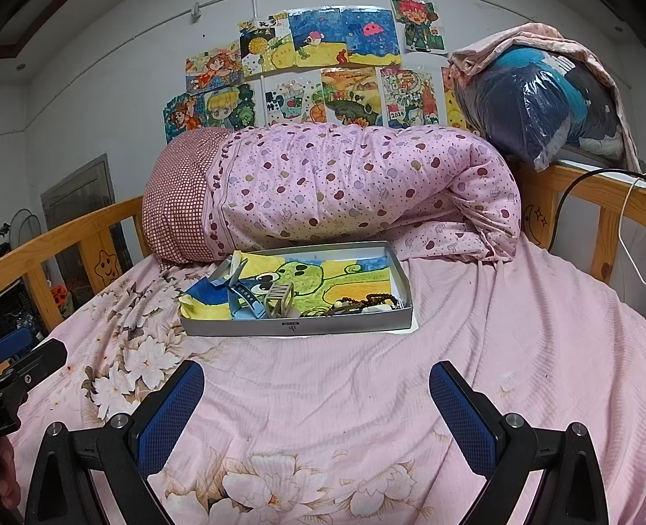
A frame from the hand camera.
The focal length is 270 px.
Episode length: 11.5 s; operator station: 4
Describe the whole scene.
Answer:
A wooden-framed bed is covered with a pink floral sheet, and a pink spotted quilt is rolled up across it. A grey box with a colourful cartoon picture and small accessories lies in front of the quilt, with gripper jaws in the foreground. Children's drawings are stuck on the white wall, and a bundle in a dark plastic bag sits on the right behind the bed.
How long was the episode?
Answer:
The episode was 11.5 s long.
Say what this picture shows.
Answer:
Black gripper jaws with blue pads reach over a bed with pink bedding, where a shallow grey box of small items sits in front of a rolled-up quilt.
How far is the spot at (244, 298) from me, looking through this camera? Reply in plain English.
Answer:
37.5 cm from the camera.
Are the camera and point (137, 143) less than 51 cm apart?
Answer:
no
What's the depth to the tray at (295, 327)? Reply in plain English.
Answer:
It's 35.6 cm away.
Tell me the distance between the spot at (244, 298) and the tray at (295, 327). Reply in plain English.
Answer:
8.5 cm
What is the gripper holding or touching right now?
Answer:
Nothing, it's empty.
